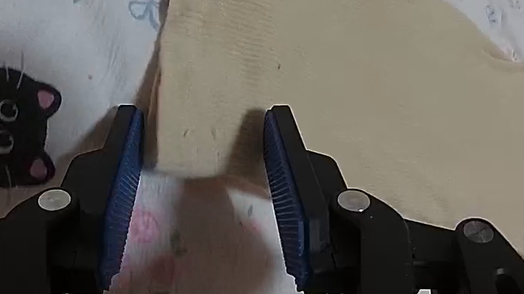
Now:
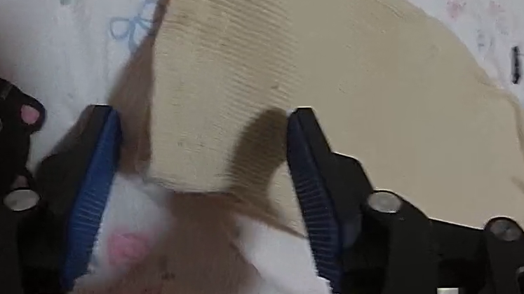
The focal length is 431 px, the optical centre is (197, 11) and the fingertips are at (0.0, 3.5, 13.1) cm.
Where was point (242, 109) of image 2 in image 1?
[243, 88]
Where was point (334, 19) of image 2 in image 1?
[327, 3]
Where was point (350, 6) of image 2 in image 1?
out of view
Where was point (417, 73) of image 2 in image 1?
[419, 50]
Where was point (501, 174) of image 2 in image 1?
out of view
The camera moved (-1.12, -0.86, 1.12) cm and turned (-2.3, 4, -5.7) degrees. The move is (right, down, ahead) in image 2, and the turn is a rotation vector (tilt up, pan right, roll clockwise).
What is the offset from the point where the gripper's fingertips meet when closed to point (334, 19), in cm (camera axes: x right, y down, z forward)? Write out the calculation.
In image 1: (327, 3)
Lens distortion: small
Corrected for the turn = (327, 3) rotated by (2.3, -4, 5.7) degrees = (296, -3)
Disparity in x = 296 - 334 = -38 px
Pixels from centre = 296 - 197 = 99 px
Depth = (focal length * move right - pixels from centre * move ahead) / disparity = (431 * (-1.12) - 99 * 1.12) / (-38) = (-482.72 - 110.88) / (-38) = -593.6 / (-38) = 15.6 cm
Right of the camera = (x - centre x) * depth / focal length = (334 - 197) * 15.6 / 431 = 5.0 cm
Down from the camera = (y - centre y) * depth / focal length = (19 - 11) * 15.6 / 431 = 0.3 cm
From the fingertips = (right, down, depth) - fingertips = (5.0, 0.3, 15.6) - (0.0, 3.5, 13.1) = (5.0, -3.2, 2.5) cm
Between the fingers? no
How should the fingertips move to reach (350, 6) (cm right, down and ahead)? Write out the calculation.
In image 1: out of view, so can't triangulate
Depth: about 16.0 cm
Right of the camera: about 5.9 cm
Down from the camera: about -0.2 cm
From the fingertips = (right, down, depth) - fingertips = (5.9, -0.2, 16.0) - (0.0, 3.5, 13.1) = (5.9, -3.7, 2.9) cm
Between the fingers? no
